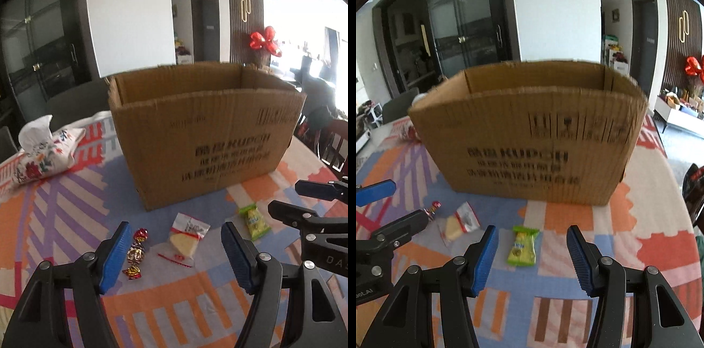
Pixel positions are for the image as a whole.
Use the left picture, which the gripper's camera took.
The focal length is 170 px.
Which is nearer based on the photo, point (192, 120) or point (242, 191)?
point (192, 120)

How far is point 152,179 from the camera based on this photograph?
17.0 cm

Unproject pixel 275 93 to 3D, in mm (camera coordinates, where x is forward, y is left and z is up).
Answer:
(129, -102, 83)

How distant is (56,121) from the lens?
0.458 metres

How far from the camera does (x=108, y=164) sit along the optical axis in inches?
11.50

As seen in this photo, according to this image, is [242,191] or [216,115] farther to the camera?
[242,191]

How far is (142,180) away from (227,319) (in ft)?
0.578

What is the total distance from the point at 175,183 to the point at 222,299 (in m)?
0.143

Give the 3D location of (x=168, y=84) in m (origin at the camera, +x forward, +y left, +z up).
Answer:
(0.232, 0.009, 0.141)

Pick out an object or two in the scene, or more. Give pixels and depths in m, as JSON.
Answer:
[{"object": "pale wedge", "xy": [185, 238], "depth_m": 0.177}, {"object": "green snack packet", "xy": [255, 220], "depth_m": 0.182}, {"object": "floral tissue pouch", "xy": [46, 149], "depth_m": 0.257}, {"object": "open cardboard box", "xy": [205, 139], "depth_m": 0.151}]

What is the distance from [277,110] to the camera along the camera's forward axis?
14.6 centimetres

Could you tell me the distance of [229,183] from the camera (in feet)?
0.747

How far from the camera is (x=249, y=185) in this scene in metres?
0.235

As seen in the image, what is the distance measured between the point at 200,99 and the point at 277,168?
0.720 feet

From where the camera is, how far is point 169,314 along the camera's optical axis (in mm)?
124

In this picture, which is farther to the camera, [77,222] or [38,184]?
[38,184]

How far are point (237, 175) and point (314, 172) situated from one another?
0.194m

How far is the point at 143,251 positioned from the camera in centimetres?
16.8
